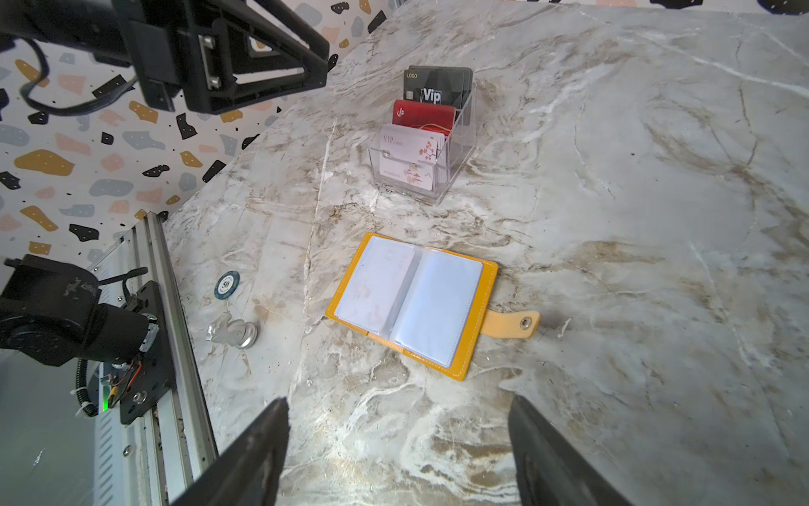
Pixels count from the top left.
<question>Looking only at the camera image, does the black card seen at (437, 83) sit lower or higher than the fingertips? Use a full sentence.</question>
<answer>The black card seen at (437, 83) is higher in the camera image.</answer>
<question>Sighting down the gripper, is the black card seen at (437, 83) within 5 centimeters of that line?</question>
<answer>no</answer>
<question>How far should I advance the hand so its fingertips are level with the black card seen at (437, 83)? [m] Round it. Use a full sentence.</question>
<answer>Along the tool axis, the black card seen at (437, 83) sits beyond the tool tip by 0.31 meters.</answer>
